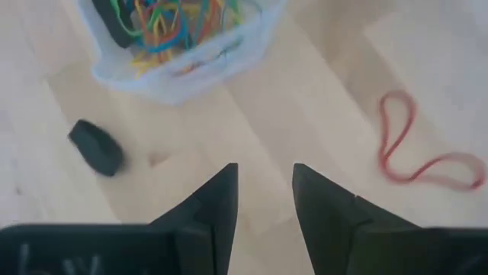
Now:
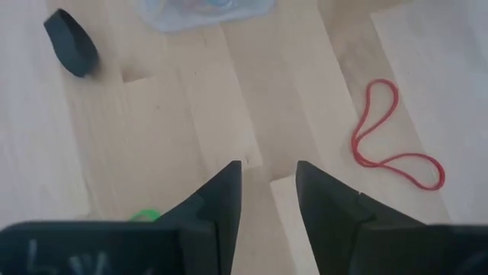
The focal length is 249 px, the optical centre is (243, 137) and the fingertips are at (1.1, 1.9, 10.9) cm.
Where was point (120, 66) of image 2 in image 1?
[146, 155]
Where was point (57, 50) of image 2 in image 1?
[86, 157]
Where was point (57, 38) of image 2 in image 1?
[83, 146]
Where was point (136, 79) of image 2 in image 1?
[163, 161]
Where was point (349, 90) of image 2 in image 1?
[364, 113]
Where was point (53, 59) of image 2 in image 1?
[83, 165]
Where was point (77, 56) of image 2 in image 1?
[104, 157]
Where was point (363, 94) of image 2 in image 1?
[378, 113]
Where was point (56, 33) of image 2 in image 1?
[82, 144]
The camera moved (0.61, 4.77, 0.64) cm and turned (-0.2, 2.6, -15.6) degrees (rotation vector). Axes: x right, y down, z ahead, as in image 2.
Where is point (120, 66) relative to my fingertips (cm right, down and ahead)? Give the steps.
Same point in image 1: (146, 155)
Lens distortion: small
Without the rotation = (146, 155) rotated by (0.2, -2.6, 15.6) degrees = (132, 126)
Shift in y = 126 - 66 = 60 px
Pixels from centre = 126 - 137 = -11 px
Depth = (focal length * move down - pixels from centre * move ahead) / shift = (249 * 4.77 - (-11) * 0.64) / 60 = (1187.73 - (-7.04)) / 60 = 1194.77 / 60 = 19.9 cm
Right of the camera = (x - centre x) * depth / focal length = (120 - 243) * 19.9 / 249 = -9.8 cm
Down from the camera = (y - centre y) * depth / focal length = (66 - 137) * 19.9 / 249 = -5.7 cm
Offset = (right, down, depth) - fingertips = (-9.8, -5.7, 19.9) - (1.1, 1.9, 10.9) = (-10.9, -7.6, 9.0) cm
Between the fingers? no
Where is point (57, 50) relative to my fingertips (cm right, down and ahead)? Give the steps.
Same point in image 1: (86, 157)
Lens distortion: small
Without the rotation = (86, 157) rotated by (0.2, -2.6, 15.6) degrees = (70, 111)
Shift in y = 111 - 50 = 61 px
Pixels from centre = 111 - 137 = -26 px
Depth = (focal length * move down - pixels from centre * move ahead) / shift = (249 * 4.77 - (-26) * 0.64) / 61 = (1187.73 - (-16.64)) / 61 = 1204.37 / 61 = 19.7 cm
Right of the camera ≈ -14.9 cm
Down from the camera ≈ -7.0 cm
Offset = (right, down, depth) - fingertips = (-14.9, -7.0, 19.7) - (1.1, 1.9, 10.9) = (-16.0, -8.9, 8.8) cm
Between the fingers? no
